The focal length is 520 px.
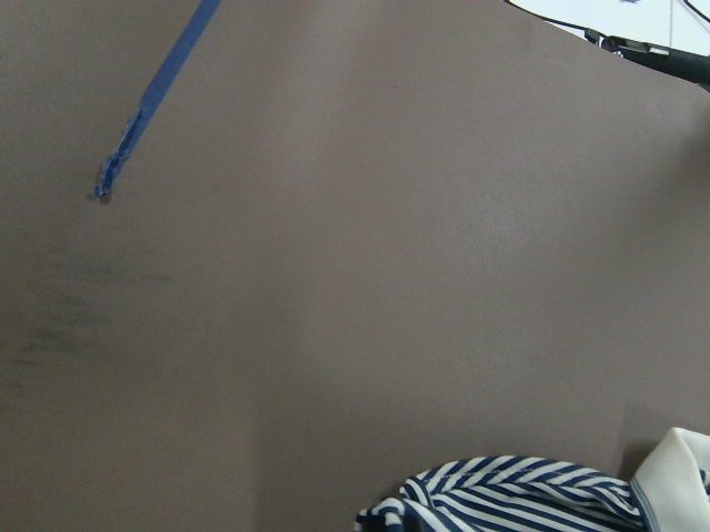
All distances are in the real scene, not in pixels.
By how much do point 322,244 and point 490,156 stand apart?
126mm

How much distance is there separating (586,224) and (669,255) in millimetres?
60

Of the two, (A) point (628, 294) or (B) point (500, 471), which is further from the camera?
(A) point (628, 294)

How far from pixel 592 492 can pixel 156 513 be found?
20.0cm

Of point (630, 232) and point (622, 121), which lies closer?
point (630, 232)

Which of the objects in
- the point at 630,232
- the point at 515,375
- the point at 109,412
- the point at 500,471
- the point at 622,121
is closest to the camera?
the point at 109,412

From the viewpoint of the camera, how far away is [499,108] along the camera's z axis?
337 millimetres

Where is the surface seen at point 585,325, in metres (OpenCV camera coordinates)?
(0.130, 0.032, 0.293)

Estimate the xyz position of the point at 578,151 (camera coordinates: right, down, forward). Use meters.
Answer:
(0.147, -0.078, 0.340)

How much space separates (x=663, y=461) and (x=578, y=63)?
27.0 cm

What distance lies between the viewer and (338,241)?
0.898ft

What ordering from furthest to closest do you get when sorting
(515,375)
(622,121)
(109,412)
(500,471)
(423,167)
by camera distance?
1. (622,121)
2. (423,167)
3. (515,375)
4. (500,471)
5. (109,412)

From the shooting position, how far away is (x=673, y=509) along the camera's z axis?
250 mm

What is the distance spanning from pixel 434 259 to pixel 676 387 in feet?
0.518

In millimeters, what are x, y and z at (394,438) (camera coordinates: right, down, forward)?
(18, 80, 244)

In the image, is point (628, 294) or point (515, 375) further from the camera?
point (628, 294)

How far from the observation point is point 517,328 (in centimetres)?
28.2

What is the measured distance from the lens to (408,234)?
286 millimetres

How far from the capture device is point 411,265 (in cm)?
27.9

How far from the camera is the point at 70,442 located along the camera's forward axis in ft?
0.693

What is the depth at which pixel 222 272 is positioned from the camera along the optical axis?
0.252 m

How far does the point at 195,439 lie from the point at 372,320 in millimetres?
99

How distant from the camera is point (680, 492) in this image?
0.251 meters
